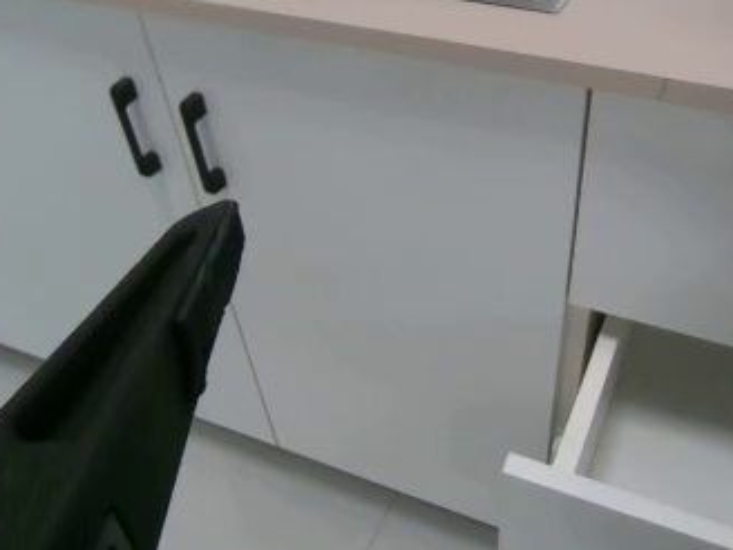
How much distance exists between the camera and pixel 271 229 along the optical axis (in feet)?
2.317

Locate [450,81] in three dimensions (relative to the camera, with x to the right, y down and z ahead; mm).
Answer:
(60, -136, 510)

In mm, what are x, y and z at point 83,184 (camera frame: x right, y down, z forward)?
(-288, -94, 802)

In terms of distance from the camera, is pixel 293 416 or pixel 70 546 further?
pixel 293 416

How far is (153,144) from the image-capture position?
0.705 meters

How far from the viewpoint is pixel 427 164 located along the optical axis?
22.40 inches

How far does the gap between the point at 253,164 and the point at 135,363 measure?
57.8 centimetres

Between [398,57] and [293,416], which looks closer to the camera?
[398,57]

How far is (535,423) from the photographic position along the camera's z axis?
0.718 metres

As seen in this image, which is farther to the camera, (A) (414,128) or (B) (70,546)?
(A) (414,128)

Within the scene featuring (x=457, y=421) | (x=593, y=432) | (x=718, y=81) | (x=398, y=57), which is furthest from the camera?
(x=457, y=421)

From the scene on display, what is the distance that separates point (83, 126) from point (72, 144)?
0.035m

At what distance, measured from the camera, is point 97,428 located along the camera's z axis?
86 millimetres

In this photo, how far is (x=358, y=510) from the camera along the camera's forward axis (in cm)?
100.4

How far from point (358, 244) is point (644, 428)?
0.330 meters

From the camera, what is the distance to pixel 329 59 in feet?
1.798

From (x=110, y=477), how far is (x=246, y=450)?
3.403ft

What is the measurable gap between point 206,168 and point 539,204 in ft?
0.979

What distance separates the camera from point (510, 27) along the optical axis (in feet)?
1.603

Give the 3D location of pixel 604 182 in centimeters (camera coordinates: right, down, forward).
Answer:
(17.1, -6.7, 50.5)

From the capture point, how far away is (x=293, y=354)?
32.67 inches

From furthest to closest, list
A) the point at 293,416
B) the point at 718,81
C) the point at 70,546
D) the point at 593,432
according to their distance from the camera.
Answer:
the point at 293,416 → the point at 593,432 → the point at 718,81 → the point at 70,546

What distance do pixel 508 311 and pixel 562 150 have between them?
0.581 feet
